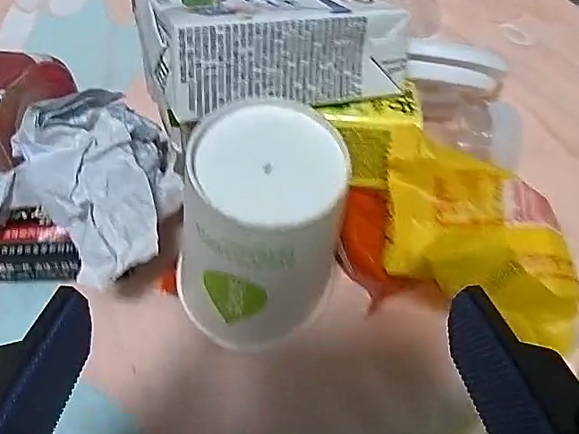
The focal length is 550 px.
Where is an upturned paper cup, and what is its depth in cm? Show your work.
Pixel: (264, 221)
Edge pixels: (184, 214), (339, 236)
Size in the image = sqrt((339 - 184)**2 + (236 - 214)**2) = 157 px
Actual size ~ 5.1 cm
Depth = focal length * actual size / size in the image = 550 * 5.1 / 157 = 17.9 cm
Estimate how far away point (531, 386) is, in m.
0.07
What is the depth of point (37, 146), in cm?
24.8
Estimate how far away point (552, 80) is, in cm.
31.7
